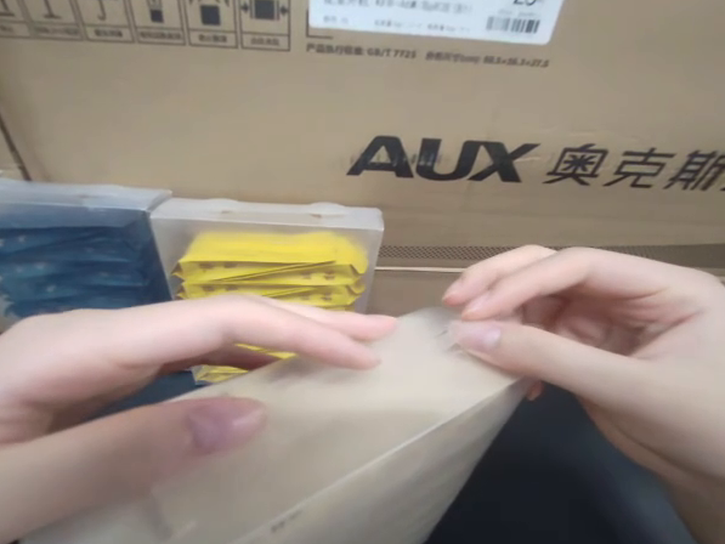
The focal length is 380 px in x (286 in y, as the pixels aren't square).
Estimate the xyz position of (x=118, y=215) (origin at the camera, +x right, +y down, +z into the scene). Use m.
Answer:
(-0.158, -0.048, 0.246)

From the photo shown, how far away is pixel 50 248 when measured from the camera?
10.21 inches

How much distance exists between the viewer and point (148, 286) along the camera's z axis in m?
0.28

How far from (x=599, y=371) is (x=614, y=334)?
49mm

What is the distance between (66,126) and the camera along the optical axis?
27.3 cm

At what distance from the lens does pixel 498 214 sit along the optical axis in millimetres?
335

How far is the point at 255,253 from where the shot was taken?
0.27 metres

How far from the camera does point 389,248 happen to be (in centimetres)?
33.0

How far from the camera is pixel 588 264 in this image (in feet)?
0.41

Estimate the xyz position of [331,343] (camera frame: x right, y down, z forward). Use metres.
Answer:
(-0.008, 0.024, 0.093)

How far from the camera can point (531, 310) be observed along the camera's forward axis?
0.16 metres

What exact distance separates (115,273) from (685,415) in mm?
324

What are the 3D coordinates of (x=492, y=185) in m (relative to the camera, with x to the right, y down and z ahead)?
(0.098, -0.085, 0.318)

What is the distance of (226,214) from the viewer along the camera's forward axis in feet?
0.83

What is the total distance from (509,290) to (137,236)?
244 millimetres
